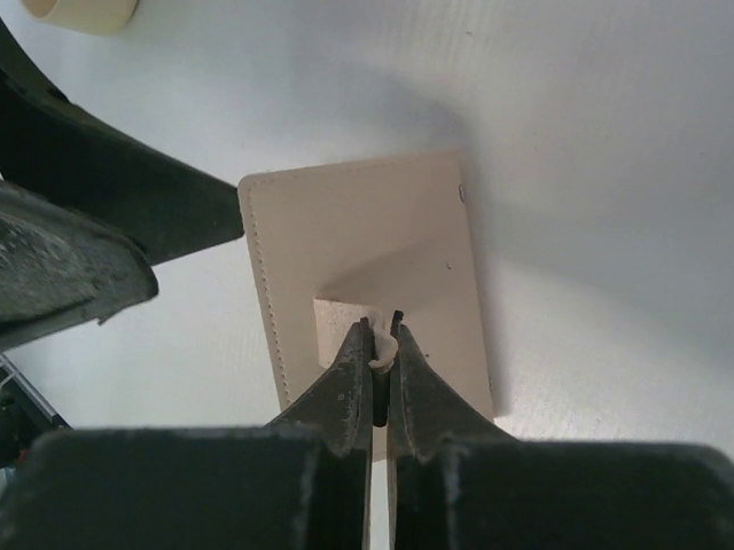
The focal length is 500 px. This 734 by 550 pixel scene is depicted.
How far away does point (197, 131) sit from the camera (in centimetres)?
28.5

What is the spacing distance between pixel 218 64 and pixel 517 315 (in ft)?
0.678

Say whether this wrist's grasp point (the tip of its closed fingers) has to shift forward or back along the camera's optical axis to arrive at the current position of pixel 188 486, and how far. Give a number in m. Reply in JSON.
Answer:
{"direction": "back", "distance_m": 0.118}

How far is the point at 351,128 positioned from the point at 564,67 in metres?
0.092

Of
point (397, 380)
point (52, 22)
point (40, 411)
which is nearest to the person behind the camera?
point (397, 380)

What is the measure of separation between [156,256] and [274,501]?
0.153m

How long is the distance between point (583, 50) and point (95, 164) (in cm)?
16.1

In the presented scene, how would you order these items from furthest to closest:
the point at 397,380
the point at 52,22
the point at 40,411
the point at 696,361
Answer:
1. the point at 40,411
2. the point at 52,22
3. the point at 696,361
4. the point at 397,380

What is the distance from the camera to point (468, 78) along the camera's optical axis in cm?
18.2

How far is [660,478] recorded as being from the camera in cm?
3.0

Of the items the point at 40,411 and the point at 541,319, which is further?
the point at 40,411

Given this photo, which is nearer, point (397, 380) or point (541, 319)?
point (397, 380)

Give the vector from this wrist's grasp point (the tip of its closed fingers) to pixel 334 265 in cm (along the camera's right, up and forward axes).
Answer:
(-1.5, 2.0, 1.4)

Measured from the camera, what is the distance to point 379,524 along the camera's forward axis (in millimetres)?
78

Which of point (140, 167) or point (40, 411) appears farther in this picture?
point (40, 411)

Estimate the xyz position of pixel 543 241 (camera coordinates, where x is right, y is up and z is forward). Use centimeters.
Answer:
(6.2, 1.2, 17.1)

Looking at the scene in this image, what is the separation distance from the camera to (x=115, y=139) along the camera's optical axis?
6.20 inches

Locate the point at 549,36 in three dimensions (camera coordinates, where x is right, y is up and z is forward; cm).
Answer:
(6.2, 8.0, 16.3)

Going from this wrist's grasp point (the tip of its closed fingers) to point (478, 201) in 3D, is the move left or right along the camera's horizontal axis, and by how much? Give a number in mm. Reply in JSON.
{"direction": "right", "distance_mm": 38}

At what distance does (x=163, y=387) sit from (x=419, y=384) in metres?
0.288

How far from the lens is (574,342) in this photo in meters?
0.168

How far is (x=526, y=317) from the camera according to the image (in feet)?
0.583

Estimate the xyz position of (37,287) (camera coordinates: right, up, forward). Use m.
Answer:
(-0.067, -0.002, 0.103)

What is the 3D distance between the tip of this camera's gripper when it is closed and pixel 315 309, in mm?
25

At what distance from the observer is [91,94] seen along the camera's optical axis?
358 millimetres

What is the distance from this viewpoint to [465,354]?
0.182 m

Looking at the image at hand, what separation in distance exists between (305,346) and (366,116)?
0.106 metres
